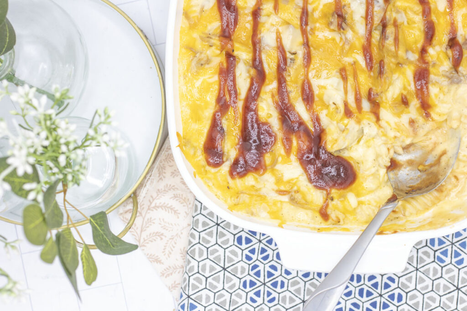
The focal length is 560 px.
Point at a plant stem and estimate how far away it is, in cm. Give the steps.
Location: (39, 91)
Edge pixels: (6, 75), (64, 103)
Size in the image = sqrt((64 - 6)**2 + (103 - 75)**2) = 64 px
Physical size ~ 4.4 cm
Distance from the camera = focal length * physical size / size in the image = 560 * 4.4 / 64 = 38.5 cm
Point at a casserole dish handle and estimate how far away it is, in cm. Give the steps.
Location: (337, 248)
Edge pixels: (278, 248), (408, 253)
Size in the image = sqrt((408 - 278)**2 + (253 - 248)**2) = 130 px
Physical size ~ 8.9 cm
Distance from the camera = focal length * physical size / size in the image = 560 * 8.9 / 130 = 38.3 cm
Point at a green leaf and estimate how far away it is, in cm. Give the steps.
Location: (67, 272)
Edge pixels: (56, 234), (79, 298)
Size in the image = sqrt((79 - 56)**2 + (298 - 234)**2) = 68 px
Physical size ~ 3.5 cm
Distance from the camera = focal length * physical size / size in the image = 560 * 3.5 / 68 = 28.8 cm
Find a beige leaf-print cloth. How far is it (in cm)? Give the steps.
Location: (163, 218)
Edge pixels: (166, 140), (176, 299)
Size in the image = sqrt((176 - 166)**2 + (299 - 140)**2) = 159 px
Physical size ~ 12.4 cm
Distance from the camera = focal length * physical size / size in the image = 560 * 12.4 / 159 = 43.7 cm
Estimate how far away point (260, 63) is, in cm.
38.8
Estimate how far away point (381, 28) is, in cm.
39.2
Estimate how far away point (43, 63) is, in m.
0.393
